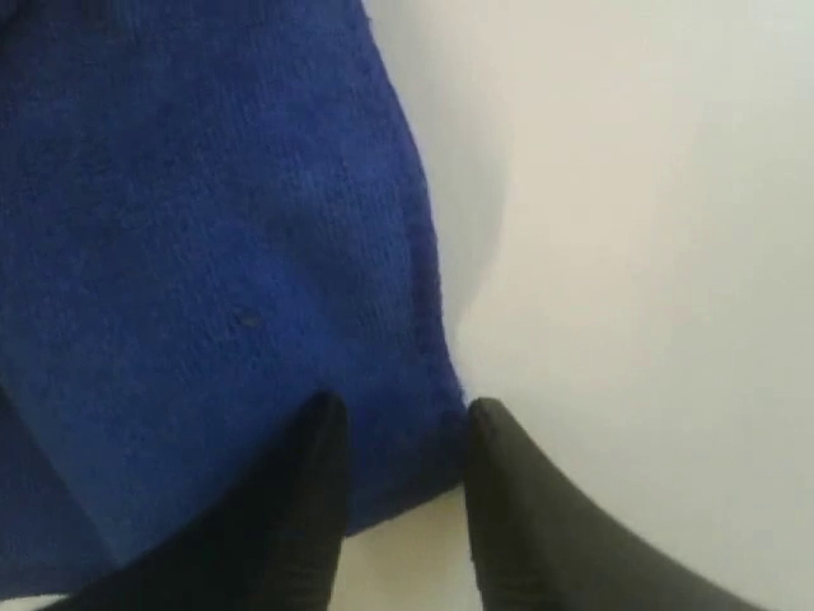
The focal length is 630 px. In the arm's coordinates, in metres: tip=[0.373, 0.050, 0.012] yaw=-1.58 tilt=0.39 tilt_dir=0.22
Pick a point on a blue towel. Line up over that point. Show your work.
Blue towel: pixel (219, 238)
Spot straight below the gripper: (402, 444)
Offset right in the image: about -0.031 m
Offset up in the image: about 0.038 m
Image right, in the arm's axes = (cos(yaw), sin(yaw)) = (cos(-1.58), sin(-1.58)) = (-0.009, -1.000)
Image up, in the arm's axes = (-sin(yaw), cos(yaw)) = (1.000, -0.009)
Move = offset right * image right + offset up * image up = -0.031 * (-0.009, -1.000) + 0.038 * (1.000, -0.009) = (0.038, 0.031) m
Target = tip + move = (0.373, 0.050) + (0.038, 0.031) = (0.411, 0.081) m
Length of the move = sqrt(0.038^2 + 0.031^2) = 0.049 m
Lined up to begin with (within 0.02 m)? 0.049 >= 0.02, so no
